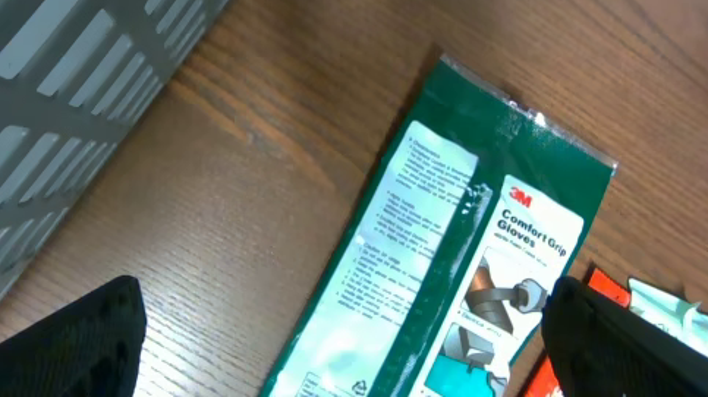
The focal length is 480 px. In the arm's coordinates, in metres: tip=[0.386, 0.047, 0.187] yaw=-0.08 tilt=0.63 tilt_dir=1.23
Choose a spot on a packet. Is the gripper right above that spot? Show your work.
Packet: pixel (462, 240)
Going straight down, the gripper lands at: (280, 237)
Gap right in the picture: about 0.106 m
Gap up in the picture: about -0.001 m
Picture right, in the arm's axes = (cos(yaw), sin(yaw)) = (cos(-0.08), sin(-0.08)) = (0.997, -0.080)
Picture up, in the arm's axes = (-sin(yaw), cos(yaw)) = (0.080, 0.997)
Move = gap right * picture right + gap up * picture up = 0.106 * (0.997, -0.080) + (-0.001) * (0.080, 0.997) = (0.106, -0.009) m
Target = tip + move = (0.386, 0.047) + (0.106, -0.009) = (0.492, 0.038) m
Length of the move = sqrt(0.106^2 + (-0.009)^2) = 0.106 m
Lined up (within 0.02 m)? 0.106 >= 0.02, so no
